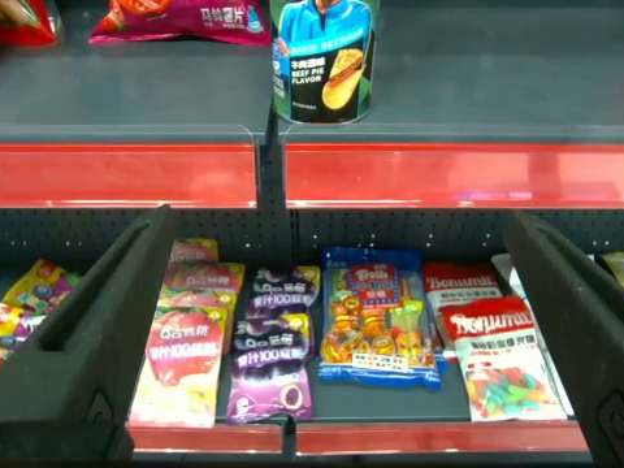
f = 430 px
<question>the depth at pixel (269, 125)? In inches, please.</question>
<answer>Approx. 10.9 inches.</answer>
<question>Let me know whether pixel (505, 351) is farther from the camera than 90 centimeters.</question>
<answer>No.</answer>
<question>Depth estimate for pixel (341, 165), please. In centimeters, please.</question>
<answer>Approx. 25.5 centimeters.</answer>
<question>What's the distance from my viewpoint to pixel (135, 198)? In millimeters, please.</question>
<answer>Approx. 266 millimeters.</answer>
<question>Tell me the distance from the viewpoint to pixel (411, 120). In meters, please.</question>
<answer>Approx. 0.269 meters.</answer>
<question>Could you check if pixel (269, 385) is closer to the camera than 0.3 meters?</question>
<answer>No.</answer>
